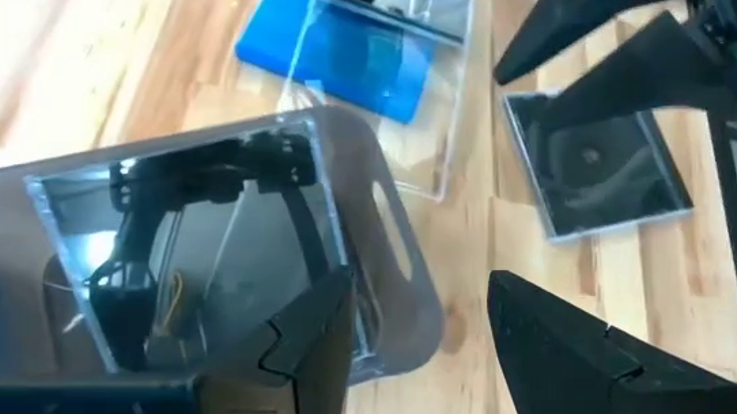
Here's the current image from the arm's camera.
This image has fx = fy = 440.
Q: Can you tell how far pixel (356,40) is from the camera, in cm? Digits only.
A: 33.8
Q: Give an estimate of the distance between pixel (90,86) and pixel (356,40). (Unit: cm) Digits only.
A: 18.3
Q: Work out how far pixel (535,186) is from the camera's viewpoint. (Unit: cm) Digits only.
A: 33.5
Q: Along the camera's viewing axis, how much farther is pixel (199,48) than pixel (654,40), in cm? Digits only.
A: 13.7
Q: Checking: how far is the dark-faced case at (600,170) from my camera right now, in cm? Digits only.
A: 35.4
Q: Work out how far pixel (548,297) is from the camera's viewpoint. (Unit: cm) Digits only.
A: 8.6
Q: Give me the depth of pixel (90,86). (Unit: cm) Digits only.
A: 29.3
